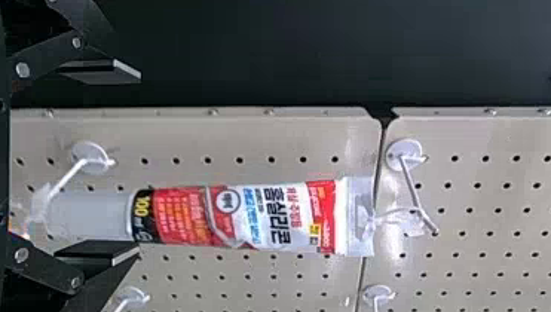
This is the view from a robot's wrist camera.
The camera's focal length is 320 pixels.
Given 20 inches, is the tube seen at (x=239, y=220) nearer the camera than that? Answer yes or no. yes
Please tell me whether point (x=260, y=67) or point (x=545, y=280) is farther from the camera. point (x=545, y=280)
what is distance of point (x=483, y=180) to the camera 11.9 inches
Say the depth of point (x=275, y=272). 13.9 inches
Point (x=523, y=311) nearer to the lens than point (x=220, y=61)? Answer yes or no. no
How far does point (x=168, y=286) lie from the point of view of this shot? 14.3 inches
